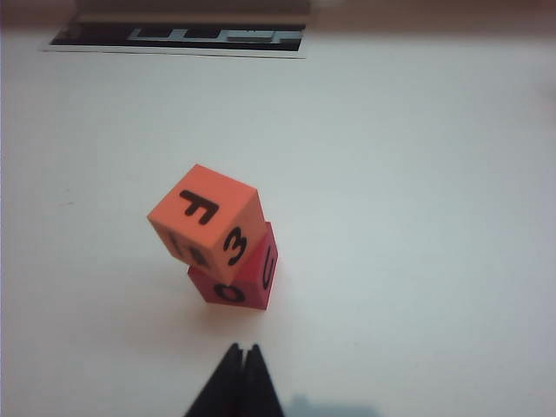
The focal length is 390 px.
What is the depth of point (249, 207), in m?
0.247
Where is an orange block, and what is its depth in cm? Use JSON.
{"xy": [209, 221], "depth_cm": 23.7}
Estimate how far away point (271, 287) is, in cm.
31.7
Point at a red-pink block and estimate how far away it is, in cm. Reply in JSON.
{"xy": [249, 287], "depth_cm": 27.5}
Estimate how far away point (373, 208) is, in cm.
35.2
